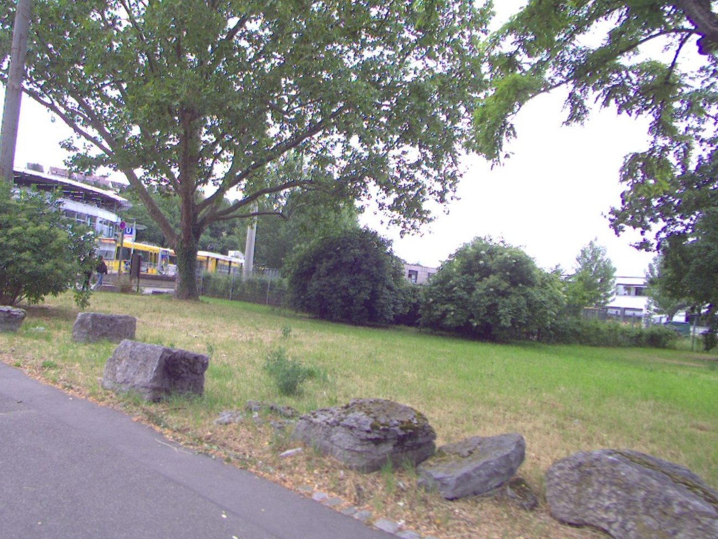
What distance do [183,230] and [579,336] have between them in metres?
19.2

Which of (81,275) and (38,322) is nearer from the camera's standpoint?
(38,322)

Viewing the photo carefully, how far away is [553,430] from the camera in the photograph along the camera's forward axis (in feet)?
20.9

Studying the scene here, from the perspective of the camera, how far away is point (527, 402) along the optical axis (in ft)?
26.7

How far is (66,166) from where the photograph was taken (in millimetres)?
17791

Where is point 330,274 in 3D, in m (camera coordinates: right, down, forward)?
(-1.25, 0.21, 23.32)

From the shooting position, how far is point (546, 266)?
2638 cm

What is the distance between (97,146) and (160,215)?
11.1ft

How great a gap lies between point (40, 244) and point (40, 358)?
511 centimetres

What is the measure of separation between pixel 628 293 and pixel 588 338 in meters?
52.2

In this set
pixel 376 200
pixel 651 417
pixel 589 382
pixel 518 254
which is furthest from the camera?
pixel 376 200

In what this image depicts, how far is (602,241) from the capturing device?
62377 mm

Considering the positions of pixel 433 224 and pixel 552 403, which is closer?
pixel 552 403

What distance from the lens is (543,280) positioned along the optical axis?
21.8 m

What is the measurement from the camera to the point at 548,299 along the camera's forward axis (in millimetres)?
21265

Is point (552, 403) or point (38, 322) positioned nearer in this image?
point (552, 403)

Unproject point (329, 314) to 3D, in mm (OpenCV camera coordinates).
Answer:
(-1366, 1951, 24349)

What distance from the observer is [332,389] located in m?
7.52

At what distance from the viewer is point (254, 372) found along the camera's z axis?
7786 millimetres

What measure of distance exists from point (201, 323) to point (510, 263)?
1174 cm

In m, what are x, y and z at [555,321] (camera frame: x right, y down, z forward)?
(6.94, 1.81, 20.38)

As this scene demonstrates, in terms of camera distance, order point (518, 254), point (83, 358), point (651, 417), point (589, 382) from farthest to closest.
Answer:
point (518, 254) → point (589, 382) → point (651, 417) → point (83, 358)

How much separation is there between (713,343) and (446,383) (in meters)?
29.2
